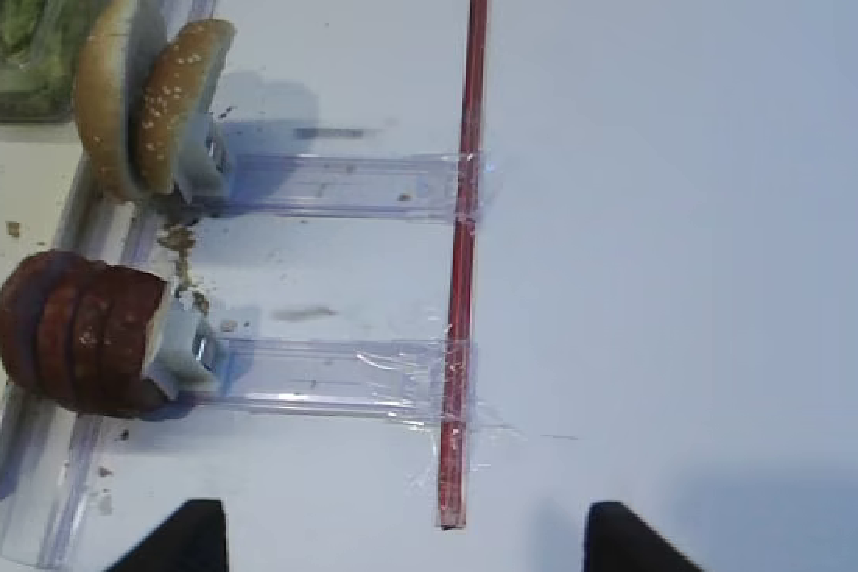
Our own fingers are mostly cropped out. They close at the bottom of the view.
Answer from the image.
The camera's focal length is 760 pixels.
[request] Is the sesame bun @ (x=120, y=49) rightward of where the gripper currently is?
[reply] No
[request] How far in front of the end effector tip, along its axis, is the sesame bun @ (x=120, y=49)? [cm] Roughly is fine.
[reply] 23
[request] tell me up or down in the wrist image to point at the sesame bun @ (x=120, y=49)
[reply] up
